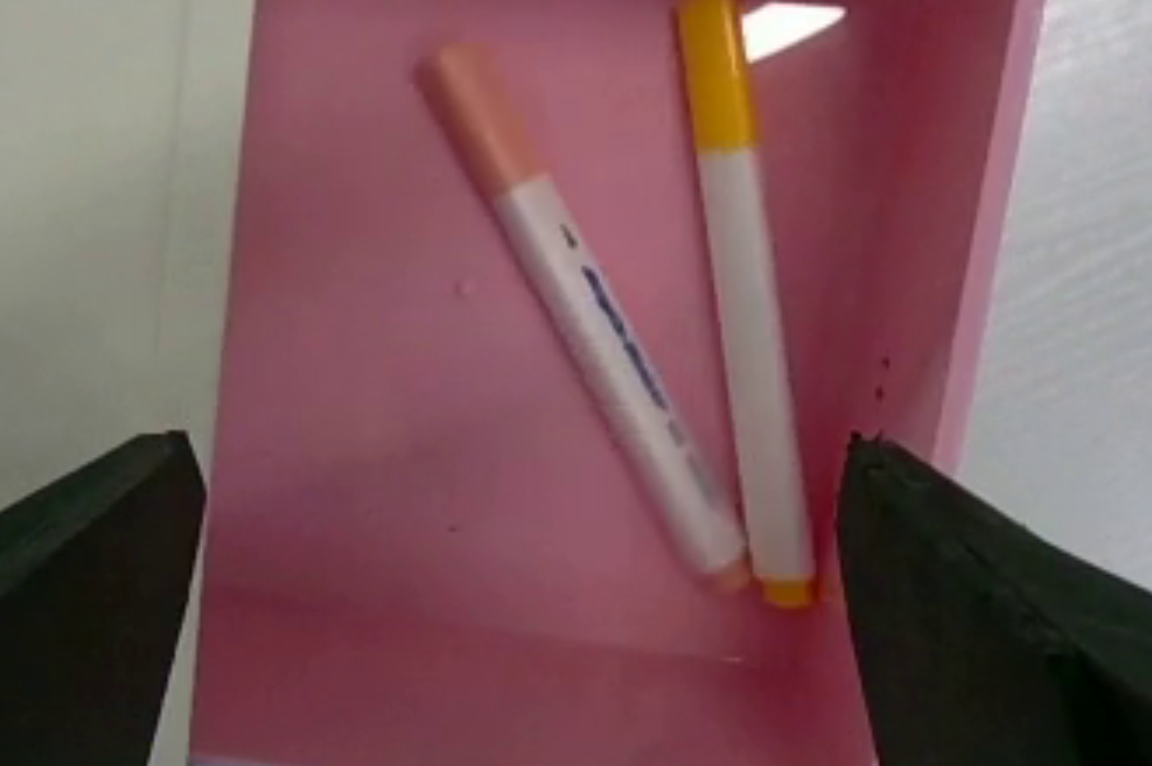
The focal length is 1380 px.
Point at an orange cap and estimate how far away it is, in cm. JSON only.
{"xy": [463, 85], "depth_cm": 26.9}
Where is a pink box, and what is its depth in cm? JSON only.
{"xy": [456, 610], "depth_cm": 28.6}
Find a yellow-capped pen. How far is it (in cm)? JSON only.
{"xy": [719, 99], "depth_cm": 26.1}
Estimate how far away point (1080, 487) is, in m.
0.36
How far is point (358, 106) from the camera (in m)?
0.27
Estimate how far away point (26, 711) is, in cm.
10.5
